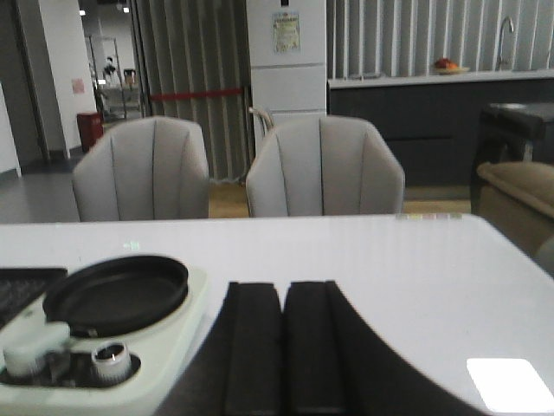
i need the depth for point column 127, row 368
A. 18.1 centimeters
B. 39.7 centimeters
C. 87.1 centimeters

B

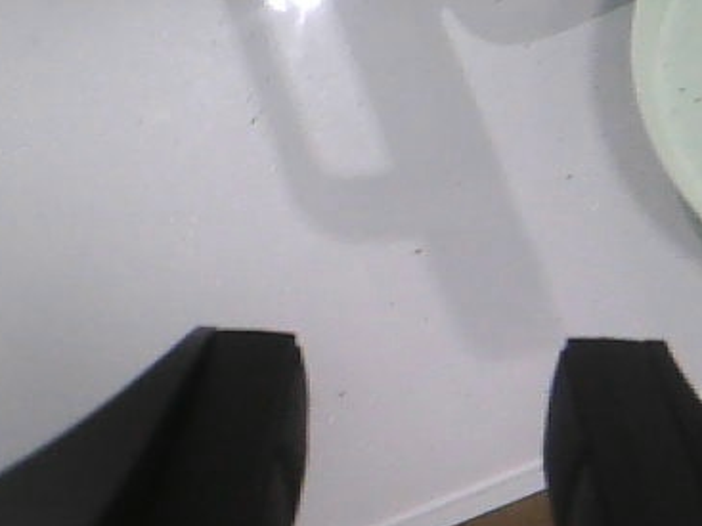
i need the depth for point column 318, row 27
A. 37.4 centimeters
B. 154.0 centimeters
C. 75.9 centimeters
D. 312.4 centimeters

A

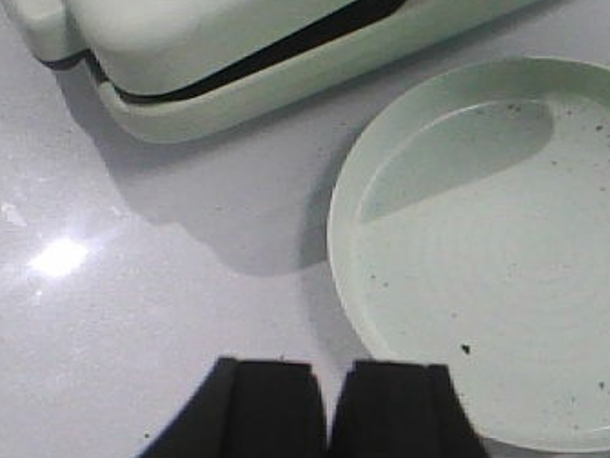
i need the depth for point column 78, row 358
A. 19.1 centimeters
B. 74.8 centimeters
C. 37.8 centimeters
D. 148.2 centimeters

C

